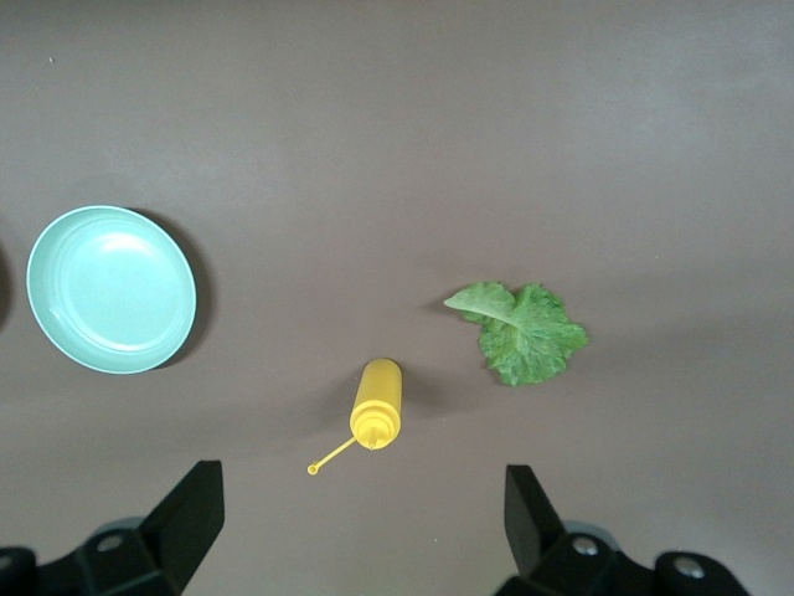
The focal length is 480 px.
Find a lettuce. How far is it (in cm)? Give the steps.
Position in the image: (529, 333)
Edge pixels: (491, 282), (555, 375)
Size in the image = √((555 - 491)² + (375 - 282)²) = 113 px
True size ≈ 13.7 cm
Distance = focal length × true size / size in the image = 480 × 13.7 / 113 = 58.2 cm
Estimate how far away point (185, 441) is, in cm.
61.4
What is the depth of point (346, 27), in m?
0.511
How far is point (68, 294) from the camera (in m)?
0.571
